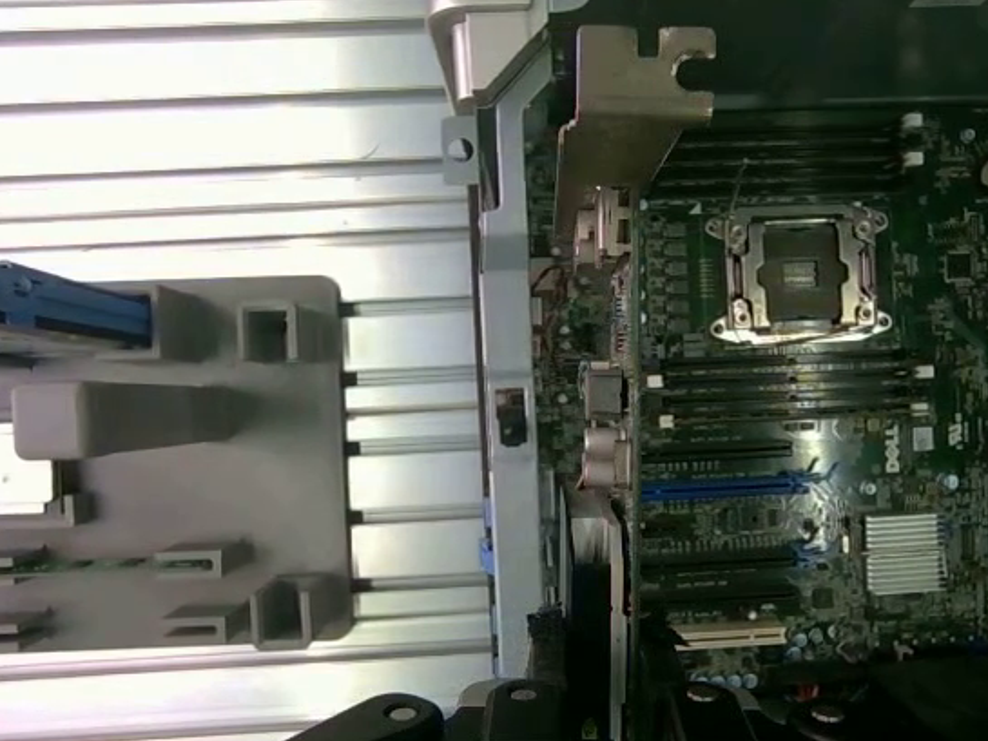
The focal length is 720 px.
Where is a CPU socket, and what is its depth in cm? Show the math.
Location: (800, 263)
Endpoints: (727, 277), (874, 272)
Span in the image = √((874 - 727)² + (277 - 272)²) = 147 px
Actual span ≈ 8.2 cm
Depth = focal length · actual span / span in the image = 720 · 8.2 / 147 = 40.2 cm
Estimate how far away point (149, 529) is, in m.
0.40
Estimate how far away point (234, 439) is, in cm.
40.3
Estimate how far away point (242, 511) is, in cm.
40.5
